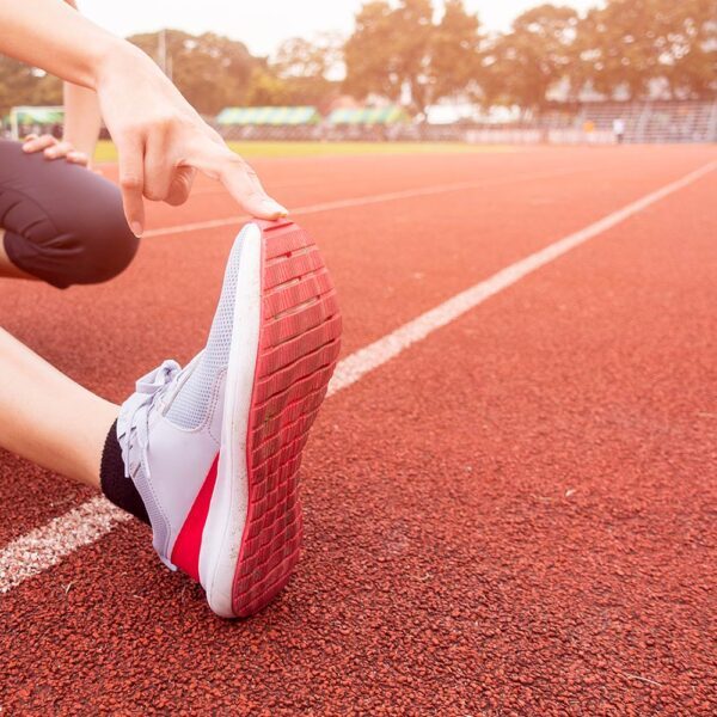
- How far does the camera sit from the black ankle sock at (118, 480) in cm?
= 80.6
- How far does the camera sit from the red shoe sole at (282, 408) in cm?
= 75.7
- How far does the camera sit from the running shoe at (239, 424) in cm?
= 73.9
